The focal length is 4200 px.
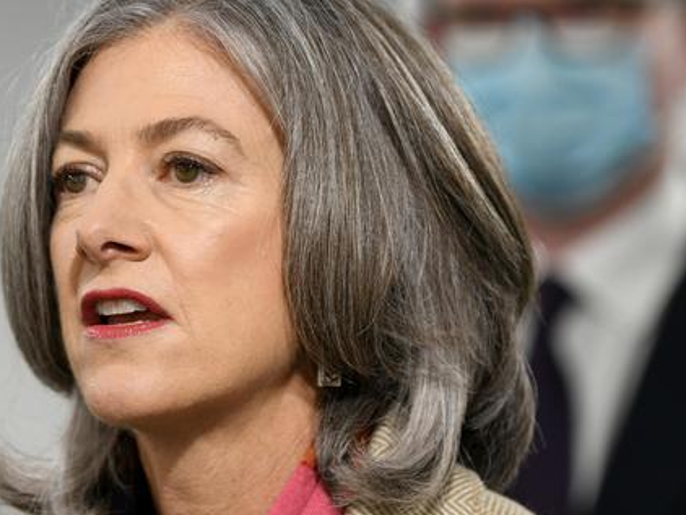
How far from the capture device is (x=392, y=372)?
479cm

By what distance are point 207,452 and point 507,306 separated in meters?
0.42

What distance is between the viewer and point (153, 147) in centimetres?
464

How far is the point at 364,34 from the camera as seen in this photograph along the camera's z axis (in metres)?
4.77

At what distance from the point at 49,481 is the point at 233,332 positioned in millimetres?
667

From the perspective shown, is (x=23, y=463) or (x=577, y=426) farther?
(x=577, y=426)

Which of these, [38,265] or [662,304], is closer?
[38,265]

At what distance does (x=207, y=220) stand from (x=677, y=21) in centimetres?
398

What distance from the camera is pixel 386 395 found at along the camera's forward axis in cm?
485

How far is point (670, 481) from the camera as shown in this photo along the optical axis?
6956 millimetres

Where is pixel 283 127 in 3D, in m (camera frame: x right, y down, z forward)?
(-0.07, -0.14, 4.66)

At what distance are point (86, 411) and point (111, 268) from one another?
58cm

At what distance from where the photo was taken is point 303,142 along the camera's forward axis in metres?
4.64

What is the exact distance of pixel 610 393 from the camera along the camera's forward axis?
744cm

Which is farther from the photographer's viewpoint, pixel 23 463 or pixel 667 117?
pixel 667 117

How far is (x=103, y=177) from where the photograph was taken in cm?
476

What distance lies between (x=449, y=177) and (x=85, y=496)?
0.66 meters

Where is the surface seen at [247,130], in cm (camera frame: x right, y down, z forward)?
(-10, -14, 464)

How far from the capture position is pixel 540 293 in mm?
7661

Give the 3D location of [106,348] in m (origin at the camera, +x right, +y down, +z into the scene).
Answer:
(-0.26, 0.10, 4.56)

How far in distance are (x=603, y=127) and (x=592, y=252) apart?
45 centimetres
